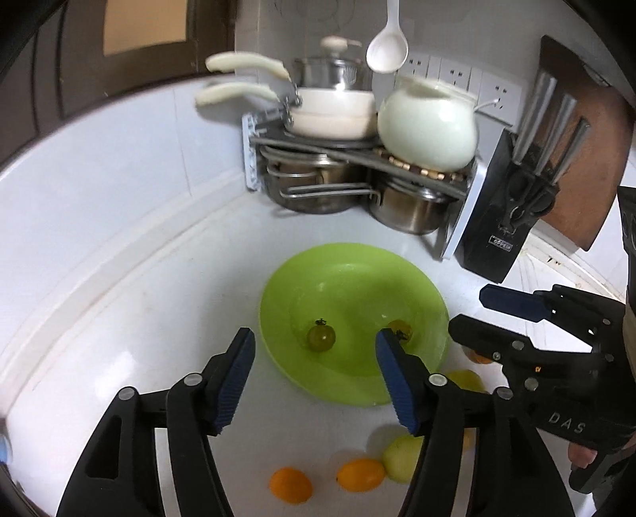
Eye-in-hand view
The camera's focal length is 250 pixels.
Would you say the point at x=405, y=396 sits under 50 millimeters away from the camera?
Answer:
No.
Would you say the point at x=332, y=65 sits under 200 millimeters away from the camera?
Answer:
No.
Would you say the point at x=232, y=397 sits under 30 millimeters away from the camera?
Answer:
No.
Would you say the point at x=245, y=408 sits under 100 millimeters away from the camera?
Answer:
No.
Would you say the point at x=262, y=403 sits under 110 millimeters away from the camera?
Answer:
No.
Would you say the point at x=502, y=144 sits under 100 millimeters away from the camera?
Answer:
No.
